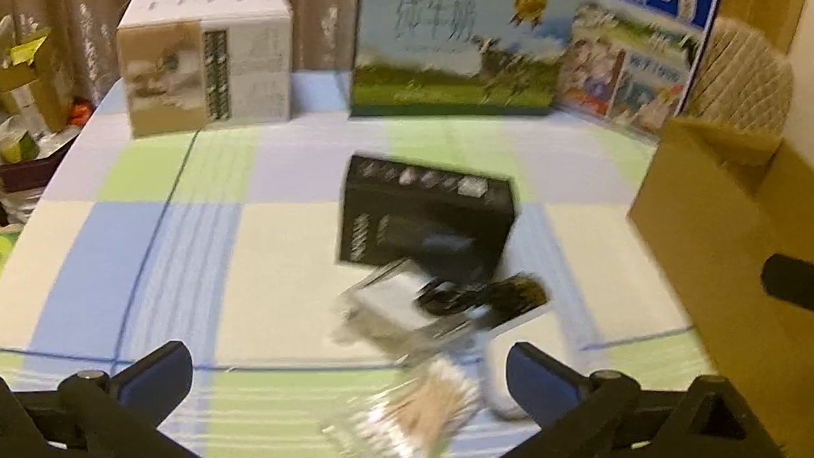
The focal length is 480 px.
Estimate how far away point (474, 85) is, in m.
0.559
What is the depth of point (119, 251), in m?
0.376
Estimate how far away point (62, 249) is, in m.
0.369
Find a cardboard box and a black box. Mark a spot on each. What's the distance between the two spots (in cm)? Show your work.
Cardboard box: at (202, 54), depth ≈ 46.1 cm
Black box: at (450, 220), depth ≈ 34.4 cm
Offset in the image plane ≈ 28.5 cm
Depth offset = 46.1 - 34.4 = 11.7 cm
Straight-line distance = √(offset in the image plane² + depth offset²) = √(28.5² + 11.7²) = 30.8 cm
